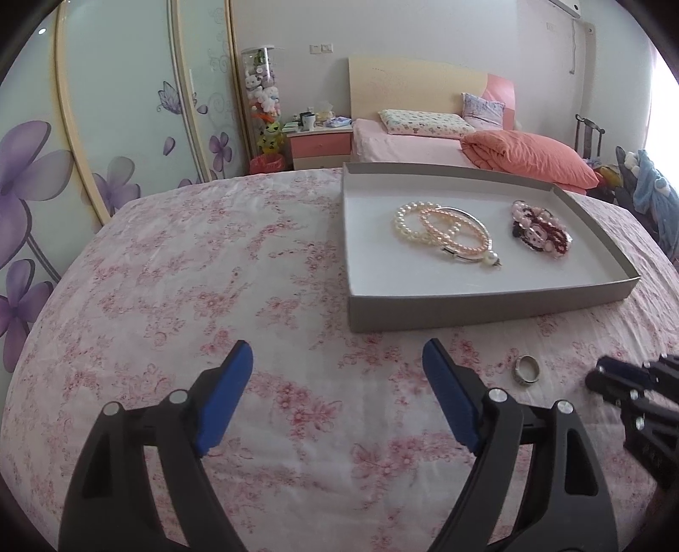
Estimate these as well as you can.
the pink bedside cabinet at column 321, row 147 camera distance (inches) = 67.3
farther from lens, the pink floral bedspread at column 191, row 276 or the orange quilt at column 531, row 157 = orange quilt
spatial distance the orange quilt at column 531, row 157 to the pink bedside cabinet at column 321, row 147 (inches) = 54.1
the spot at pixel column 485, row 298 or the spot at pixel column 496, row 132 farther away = spot at pixel column 496, row 132
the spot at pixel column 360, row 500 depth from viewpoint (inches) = 3.6
